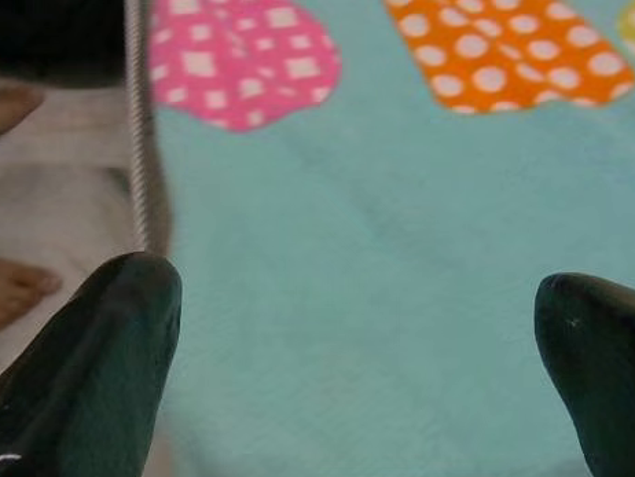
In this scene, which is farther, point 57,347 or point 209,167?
point 209,167

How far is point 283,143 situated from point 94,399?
24.6 cm

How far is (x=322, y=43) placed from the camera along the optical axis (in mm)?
354

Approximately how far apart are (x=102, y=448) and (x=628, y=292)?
0.077 metres

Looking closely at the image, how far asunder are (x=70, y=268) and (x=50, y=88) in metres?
0.329

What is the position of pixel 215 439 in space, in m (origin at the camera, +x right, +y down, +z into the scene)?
(-0.039, 0.076, 0.210)

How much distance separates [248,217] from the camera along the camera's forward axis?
269 millimetres

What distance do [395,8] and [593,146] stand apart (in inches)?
6.25

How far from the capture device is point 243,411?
216 mm

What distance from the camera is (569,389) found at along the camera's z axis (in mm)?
91

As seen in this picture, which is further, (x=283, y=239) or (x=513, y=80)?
(x=513, y=80)

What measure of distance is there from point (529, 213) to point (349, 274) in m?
0.105

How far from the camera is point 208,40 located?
333mm

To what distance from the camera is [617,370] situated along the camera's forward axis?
0.075 m

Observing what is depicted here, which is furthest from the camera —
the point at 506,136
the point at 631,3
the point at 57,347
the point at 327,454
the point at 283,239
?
the point at 631,3

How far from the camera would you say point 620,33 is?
392mm

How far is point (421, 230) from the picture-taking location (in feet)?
0.908

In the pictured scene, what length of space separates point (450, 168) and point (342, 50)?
0.361 ft

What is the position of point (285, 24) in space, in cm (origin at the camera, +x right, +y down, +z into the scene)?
(-2.1, -13.8, 36.2)

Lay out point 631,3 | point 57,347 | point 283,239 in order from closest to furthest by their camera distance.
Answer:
1. point 57,347
2. point 283,239
3. point 631,3

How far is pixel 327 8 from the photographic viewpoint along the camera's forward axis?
37.5 cm

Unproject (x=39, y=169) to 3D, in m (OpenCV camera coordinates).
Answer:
(-0.414, -0.102, 0.835)

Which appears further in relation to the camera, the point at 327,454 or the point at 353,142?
the point at 353,142
